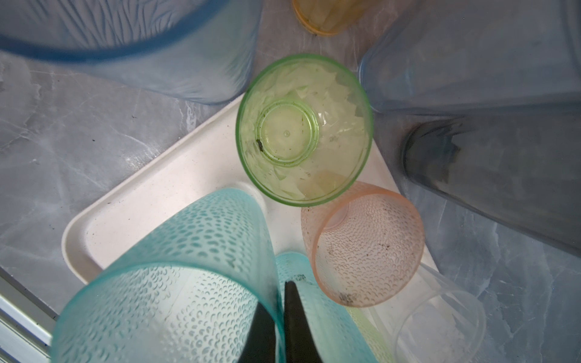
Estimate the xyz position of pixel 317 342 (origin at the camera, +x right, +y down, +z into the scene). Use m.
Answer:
(0.017, 0.078, 0.102)

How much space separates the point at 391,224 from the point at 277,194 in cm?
9.5

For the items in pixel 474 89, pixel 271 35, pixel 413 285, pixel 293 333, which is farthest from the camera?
pixel 271 35

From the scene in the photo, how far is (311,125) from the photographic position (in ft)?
0.586

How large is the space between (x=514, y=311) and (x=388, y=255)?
0.924 ft

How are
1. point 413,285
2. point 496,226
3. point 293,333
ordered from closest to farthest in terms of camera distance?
point 293,333 → point 413,285 → point 496,226

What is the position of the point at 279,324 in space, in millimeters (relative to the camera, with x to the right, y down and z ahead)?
(-1, 48, 70)

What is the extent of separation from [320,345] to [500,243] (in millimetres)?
282

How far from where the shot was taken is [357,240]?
17.9 cm

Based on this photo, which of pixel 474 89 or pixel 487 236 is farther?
pixel 487 236

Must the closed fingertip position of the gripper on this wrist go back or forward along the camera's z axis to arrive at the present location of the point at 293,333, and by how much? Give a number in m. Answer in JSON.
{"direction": "back", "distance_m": 0.030}

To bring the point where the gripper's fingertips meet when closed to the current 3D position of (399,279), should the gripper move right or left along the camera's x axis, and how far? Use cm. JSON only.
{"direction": "right", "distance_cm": 7.8}

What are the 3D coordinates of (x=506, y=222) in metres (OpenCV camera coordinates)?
(0.133, 0.026, 0.122)

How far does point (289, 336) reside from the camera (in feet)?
0.211

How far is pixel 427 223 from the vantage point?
225 mm

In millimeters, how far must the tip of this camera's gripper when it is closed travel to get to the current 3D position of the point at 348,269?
85

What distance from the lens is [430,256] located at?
216 millimetres

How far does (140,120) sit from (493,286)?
1.405 feet

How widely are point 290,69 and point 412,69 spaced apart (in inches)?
2.76

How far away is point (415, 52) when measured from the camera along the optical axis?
111 mm

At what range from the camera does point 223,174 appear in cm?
18.2

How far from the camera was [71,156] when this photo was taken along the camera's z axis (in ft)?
0.544

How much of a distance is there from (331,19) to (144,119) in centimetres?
16.3

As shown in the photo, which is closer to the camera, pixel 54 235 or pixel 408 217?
pixel 408 217

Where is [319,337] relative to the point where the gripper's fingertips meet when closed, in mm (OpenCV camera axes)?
(20, 28, 11)

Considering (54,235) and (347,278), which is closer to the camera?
(347,278)

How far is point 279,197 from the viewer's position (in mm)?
112
